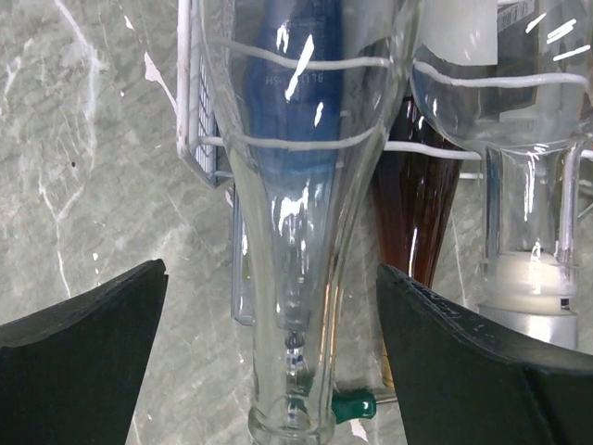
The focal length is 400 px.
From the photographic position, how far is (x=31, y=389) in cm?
7.0

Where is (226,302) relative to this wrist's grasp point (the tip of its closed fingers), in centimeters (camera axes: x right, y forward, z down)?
(-4.1, 13.9, 4.0)

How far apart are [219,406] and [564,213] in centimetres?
24.8

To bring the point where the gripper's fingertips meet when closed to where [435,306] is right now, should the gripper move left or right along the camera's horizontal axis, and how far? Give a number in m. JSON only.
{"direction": "right", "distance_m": 0.045}

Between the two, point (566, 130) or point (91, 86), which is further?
point (91, 86)

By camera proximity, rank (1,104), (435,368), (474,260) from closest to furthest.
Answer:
(435,368), (1,104), (474,260)

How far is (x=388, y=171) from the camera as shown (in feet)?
0.852

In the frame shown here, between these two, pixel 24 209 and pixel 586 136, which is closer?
pixel 586 136

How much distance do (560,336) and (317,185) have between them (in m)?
0.098

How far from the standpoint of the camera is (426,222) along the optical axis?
256mm

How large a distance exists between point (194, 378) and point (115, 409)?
19.0 cm

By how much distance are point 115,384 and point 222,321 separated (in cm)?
18.4

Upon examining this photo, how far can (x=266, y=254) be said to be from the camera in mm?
146

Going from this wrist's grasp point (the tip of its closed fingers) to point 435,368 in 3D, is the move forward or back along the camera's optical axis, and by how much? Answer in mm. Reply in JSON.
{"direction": "back", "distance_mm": 59}

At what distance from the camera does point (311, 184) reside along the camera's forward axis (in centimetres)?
14.3

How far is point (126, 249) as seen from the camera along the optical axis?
27.8 centimetres

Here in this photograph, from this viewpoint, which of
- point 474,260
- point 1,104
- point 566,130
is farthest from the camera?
point 474,260

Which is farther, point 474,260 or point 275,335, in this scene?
point 474,260

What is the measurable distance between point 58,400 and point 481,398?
81 millimetres

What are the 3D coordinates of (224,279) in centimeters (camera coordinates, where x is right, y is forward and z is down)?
(-5.2, 28.8, 4.1)

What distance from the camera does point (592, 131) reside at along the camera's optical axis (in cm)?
14.2

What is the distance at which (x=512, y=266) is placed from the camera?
0.147 metres

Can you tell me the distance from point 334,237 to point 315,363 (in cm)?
4.7

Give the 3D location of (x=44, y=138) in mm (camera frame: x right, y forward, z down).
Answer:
(-175, 271, -58)

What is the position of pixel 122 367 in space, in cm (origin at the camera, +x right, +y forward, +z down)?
(-4.9, 11.0, 4.1)

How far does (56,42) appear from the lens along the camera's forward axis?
27.3 cm

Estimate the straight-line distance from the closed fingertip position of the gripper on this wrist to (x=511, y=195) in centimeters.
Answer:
9.5
